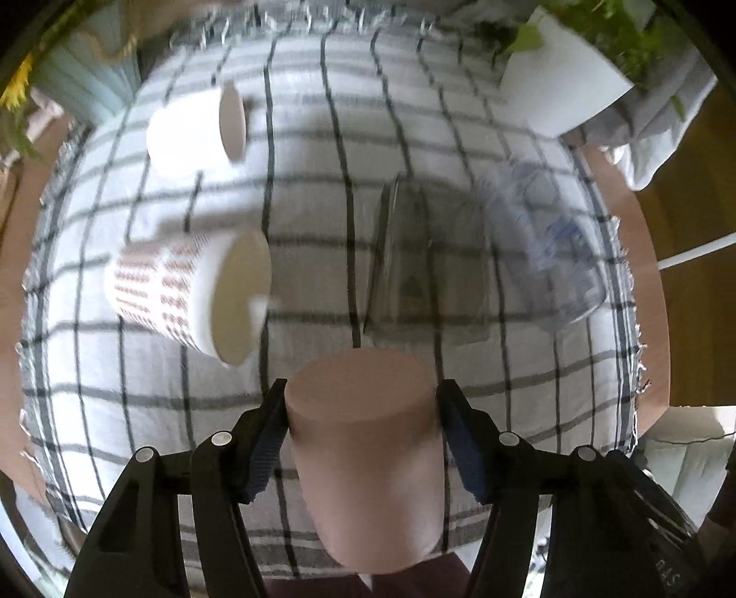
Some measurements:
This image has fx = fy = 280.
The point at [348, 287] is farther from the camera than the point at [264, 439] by 0.108 m.
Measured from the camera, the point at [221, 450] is 0.067 m away.
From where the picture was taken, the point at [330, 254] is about 0.188 m away.
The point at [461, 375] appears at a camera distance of 0.190 m.
